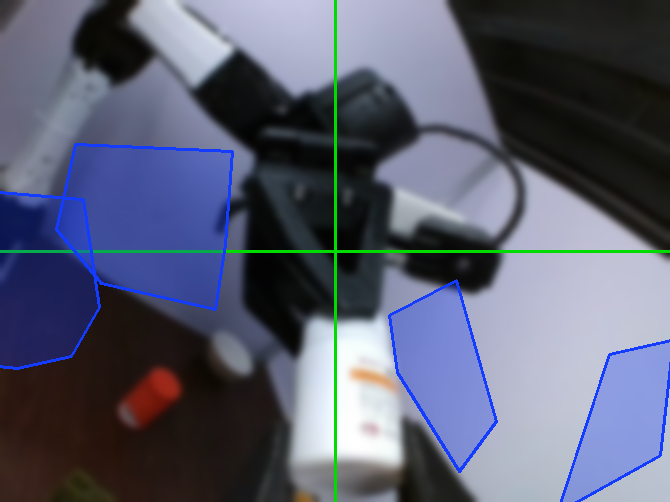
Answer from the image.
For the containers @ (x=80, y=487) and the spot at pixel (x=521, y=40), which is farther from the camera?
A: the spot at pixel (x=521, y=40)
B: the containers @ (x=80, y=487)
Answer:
A
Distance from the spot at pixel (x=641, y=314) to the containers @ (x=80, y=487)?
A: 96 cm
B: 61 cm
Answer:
A
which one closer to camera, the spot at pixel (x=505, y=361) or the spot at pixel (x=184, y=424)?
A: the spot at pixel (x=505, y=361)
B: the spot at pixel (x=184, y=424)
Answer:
B
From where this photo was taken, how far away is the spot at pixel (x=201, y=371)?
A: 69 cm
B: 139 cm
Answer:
A
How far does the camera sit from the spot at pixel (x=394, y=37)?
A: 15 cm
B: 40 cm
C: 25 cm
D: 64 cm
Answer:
D
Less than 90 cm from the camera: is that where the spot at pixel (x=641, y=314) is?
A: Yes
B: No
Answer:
A
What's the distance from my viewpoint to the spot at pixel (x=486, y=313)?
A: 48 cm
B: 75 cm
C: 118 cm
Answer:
B
